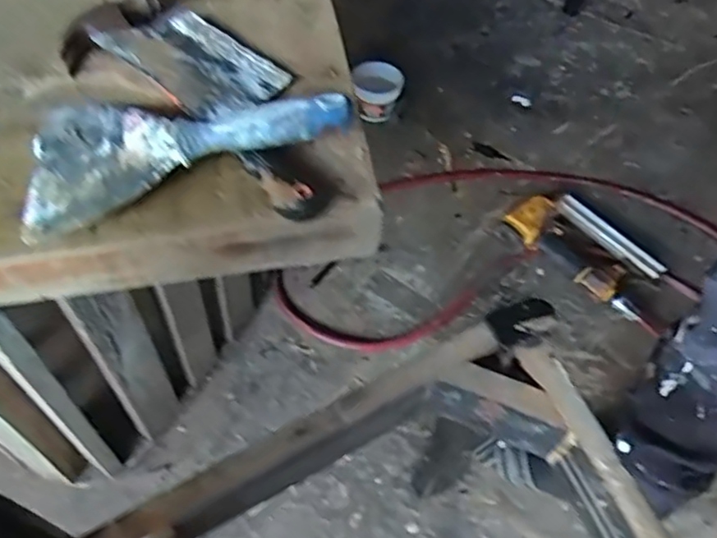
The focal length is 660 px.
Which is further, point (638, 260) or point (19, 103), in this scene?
point (638, 260)

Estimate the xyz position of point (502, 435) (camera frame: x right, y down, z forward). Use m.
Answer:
(0.115, 0.134, 0.530)

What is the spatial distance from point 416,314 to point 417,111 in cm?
43.1

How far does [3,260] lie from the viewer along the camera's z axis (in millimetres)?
426

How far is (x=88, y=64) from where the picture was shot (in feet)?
1.727

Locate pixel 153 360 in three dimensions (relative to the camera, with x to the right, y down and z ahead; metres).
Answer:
(-0.233, 0.104, 0.741)

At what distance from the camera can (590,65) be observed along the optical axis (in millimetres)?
1361

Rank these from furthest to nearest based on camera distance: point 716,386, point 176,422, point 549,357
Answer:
point 176,422 → point 716,386 → point 549,357

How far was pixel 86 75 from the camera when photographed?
0.521 meters

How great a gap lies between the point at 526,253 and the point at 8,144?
0.774 meters

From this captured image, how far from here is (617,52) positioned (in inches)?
54.79

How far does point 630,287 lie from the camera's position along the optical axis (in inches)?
41.16

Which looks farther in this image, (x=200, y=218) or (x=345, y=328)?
(x=345, y=328)

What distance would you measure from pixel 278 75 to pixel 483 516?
2.007ft

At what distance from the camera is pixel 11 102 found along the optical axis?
1.661 ft

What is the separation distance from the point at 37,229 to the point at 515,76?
1091 mm

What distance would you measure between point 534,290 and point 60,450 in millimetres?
709

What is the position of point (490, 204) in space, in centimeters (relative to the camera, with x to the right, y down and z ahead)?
(23.1, -11.3, 114.7)

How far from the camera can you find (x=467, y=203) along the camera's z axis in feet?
3.751

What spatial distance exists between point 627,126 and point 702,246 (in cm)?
28.1

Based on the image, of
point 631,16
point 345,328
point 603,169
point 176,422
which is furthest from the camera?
point 631,16

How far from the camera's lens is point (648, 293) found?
105.8 cm

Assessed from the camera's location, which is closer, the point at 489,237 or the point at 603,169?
the point at 489,237
